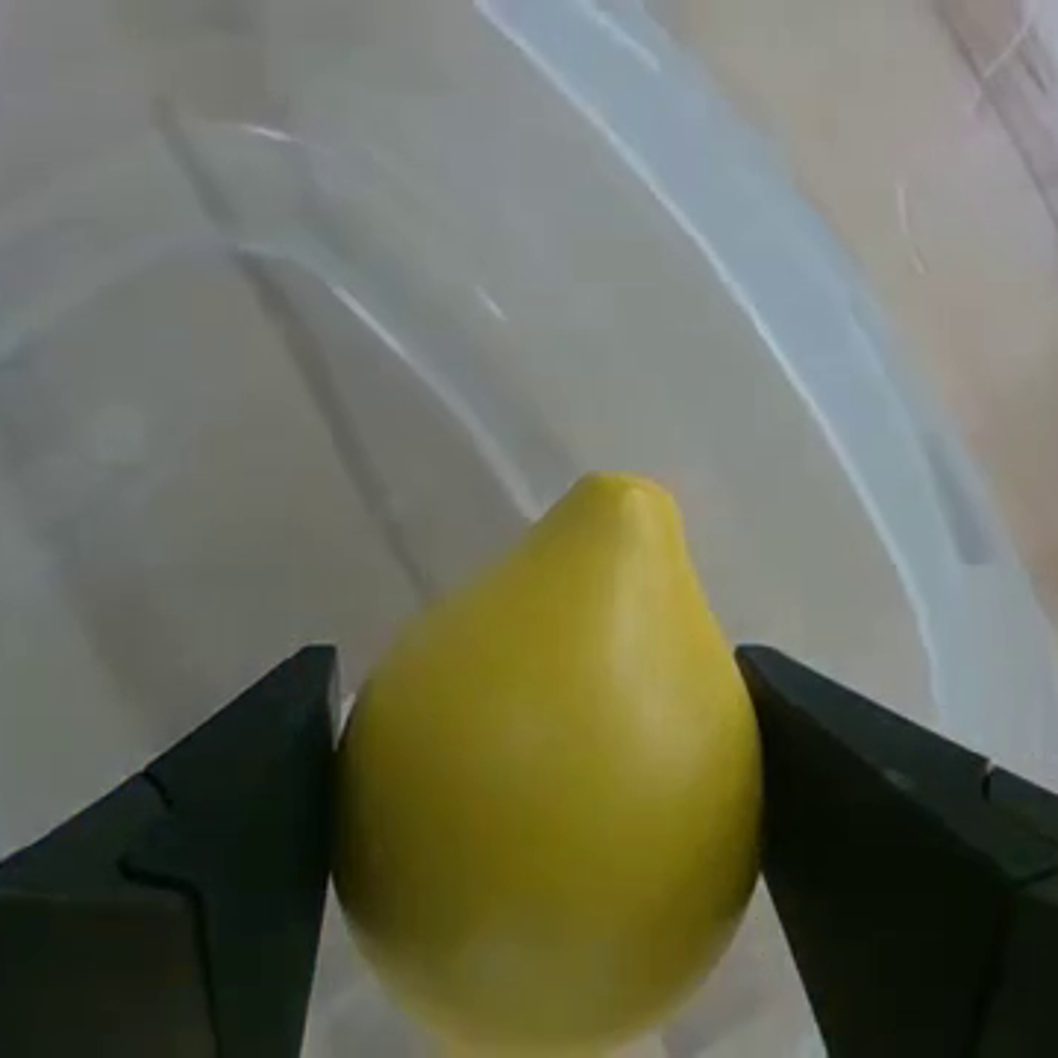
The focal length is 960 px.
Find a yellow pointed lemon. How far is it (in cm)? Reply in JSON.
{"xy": [548, 818], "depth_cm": 7.9}
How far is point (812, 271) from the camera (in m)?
0.150
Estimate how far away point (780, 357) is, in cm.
14.9
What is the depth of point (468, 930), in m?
0.082
